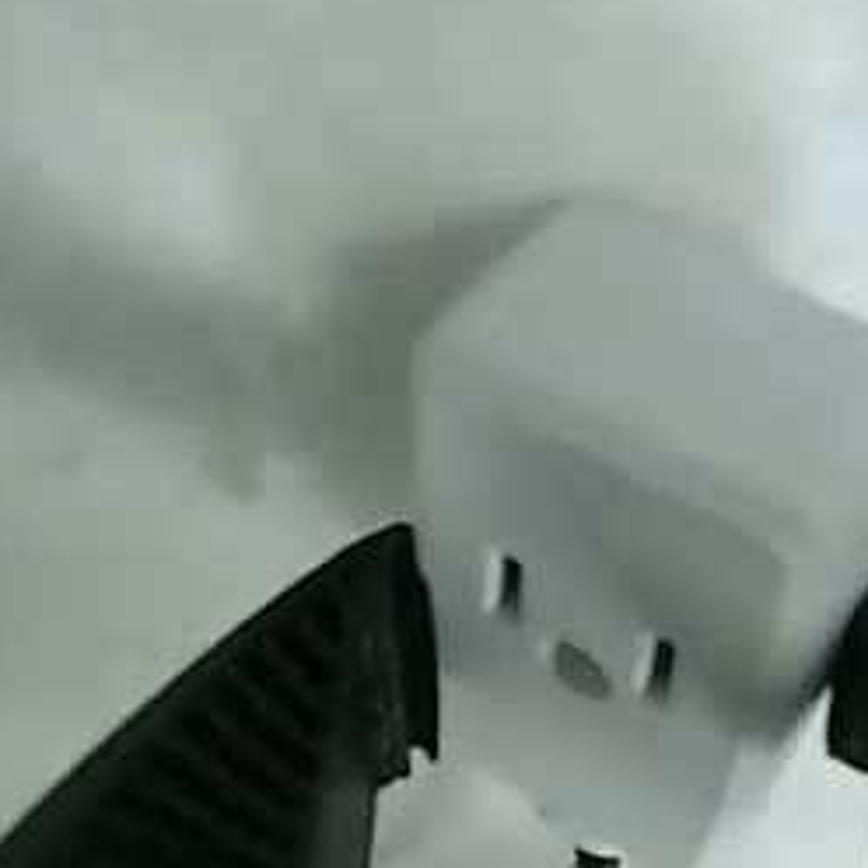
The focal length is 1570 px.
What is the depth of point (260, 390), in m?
0.130
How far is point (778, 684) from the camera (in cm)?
12.1
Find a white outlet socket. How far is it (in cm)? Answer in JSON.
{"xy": [666, 474], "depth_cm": 11.1}
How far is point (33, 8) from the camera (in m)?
0.101
